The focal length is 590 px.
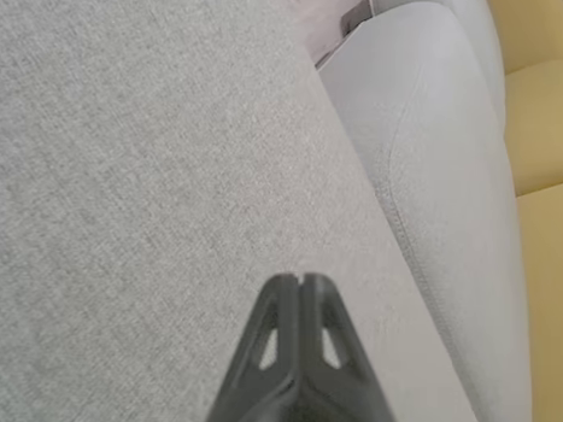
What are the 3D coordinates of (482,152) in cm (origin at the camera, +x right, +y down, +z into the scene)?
(37.1, -10.7, 108.3)

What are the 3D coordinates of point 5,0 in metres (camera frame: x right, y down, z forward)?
(-0.080, -0.061, 0.176)

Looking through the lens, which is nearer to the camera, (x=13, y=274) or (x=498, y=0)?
(x=13, y=274)

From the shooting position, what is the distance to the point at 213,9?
29.0 centimetres

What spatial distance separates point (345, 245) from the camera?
342 mm

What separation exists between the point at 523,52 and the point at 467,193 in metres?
2.159

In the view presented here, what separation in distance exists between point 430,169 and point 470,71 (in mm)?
680

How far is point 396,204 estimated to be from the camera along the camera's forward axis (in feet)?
2.064

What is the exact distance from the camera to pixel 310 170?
0.325 metres

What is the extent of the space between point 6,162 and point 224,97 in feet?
0.416

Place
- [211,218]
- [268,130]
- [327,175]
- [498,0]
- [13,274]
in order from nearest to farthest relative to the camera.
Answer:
[13,274], [211,218], [268,130], [327,175], [498,0]

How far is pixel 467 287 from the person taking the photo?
0.698m

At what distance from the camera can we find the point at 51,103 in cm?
17.7

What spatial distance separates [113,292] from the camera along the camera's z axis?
0.174m

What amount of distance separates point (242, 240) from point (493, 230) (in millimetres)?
766

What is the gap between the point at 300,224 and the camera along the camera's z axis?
11.45 inches

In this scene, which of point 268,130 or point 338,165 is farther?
point 338,165

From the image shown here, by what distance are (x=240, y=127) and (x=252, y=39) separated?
7.3 cm

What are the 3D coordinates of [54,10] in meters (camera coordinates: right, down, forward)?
(-0.072, -0.063, 0.192)

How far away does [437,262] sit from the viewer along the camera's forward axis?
65.6cm

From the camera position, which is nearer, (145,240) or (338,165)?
(145,240)

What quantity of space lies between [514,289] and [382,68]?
43.6 centimetres

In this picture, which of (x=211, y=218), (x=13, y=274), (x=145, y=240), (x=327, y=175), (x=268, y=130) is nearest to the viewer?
(x=13, y=274)
